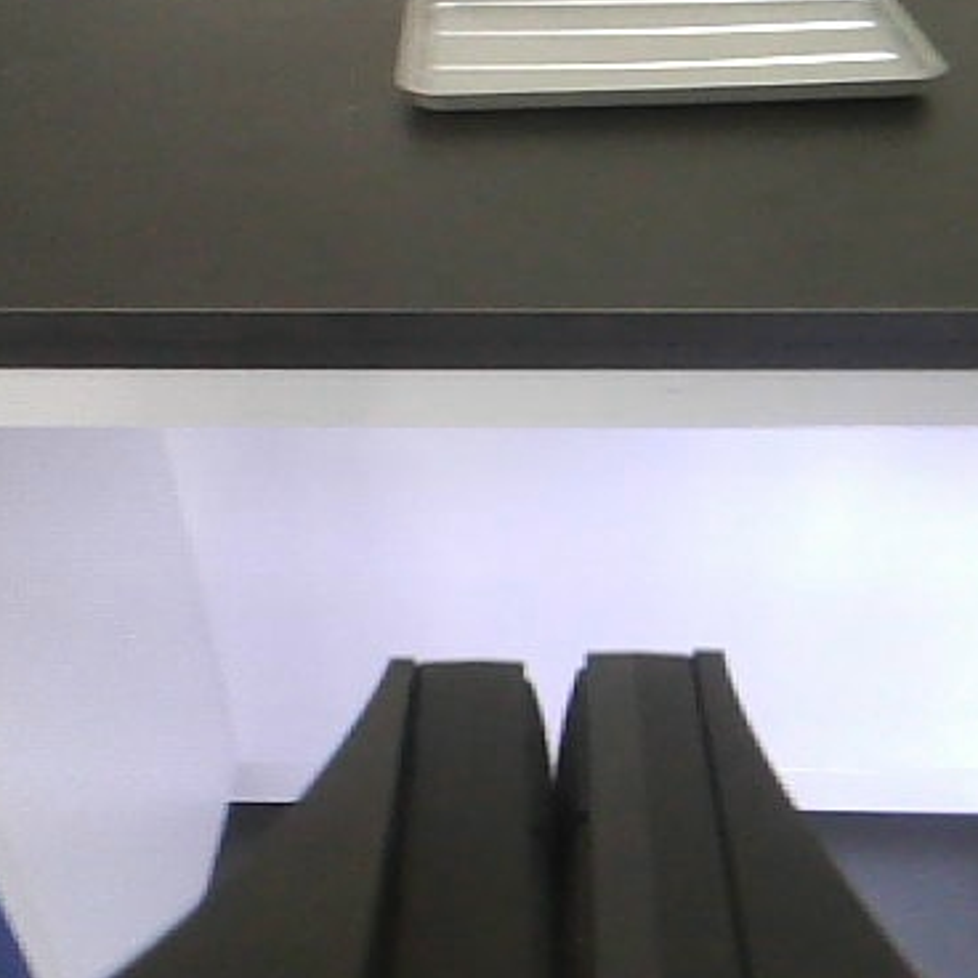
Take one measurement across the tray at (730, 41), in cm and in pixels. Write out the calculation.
True span ≈ 24.4 cm
Edges: (396, 48), (928, 38)
Span in pixels = √((928 − 396)² + (48 − 38)²) = 532 px
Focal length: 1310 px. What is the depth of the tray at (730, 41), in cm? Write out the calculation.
Distance = focal length × true span ÷ span in pixels = 1310 × 24.4 ÷ 532 = 60.1 cm
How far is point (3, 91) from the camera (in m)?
0.586
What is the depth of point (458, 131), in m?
0.548
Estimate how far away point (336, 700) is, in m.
1.143
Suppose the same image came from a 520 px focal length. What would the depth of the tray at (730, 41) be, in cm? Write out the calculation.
Distance = focal length × true span ÷ span in pixels = 520 × 24.4 ÷ 532 = 23.8 cm
